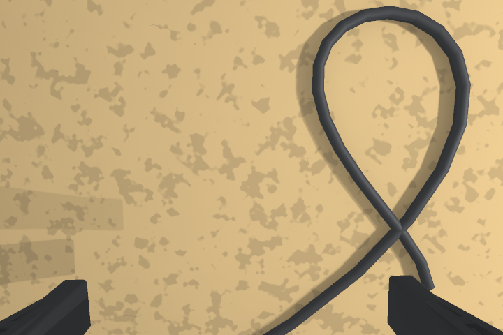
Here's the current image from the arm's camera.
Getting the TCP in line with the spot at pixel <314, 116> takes 4.0 centimeters to the right and 6.4 centimeters up.
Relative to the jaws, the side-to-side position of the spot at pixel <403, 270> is 9.6 centimeters to the right.
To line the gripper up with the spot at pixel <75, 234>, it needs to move 9.9 centimeters to the left.
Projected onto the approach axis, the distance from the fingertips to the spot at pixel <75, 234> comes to 7.7 centimeters.
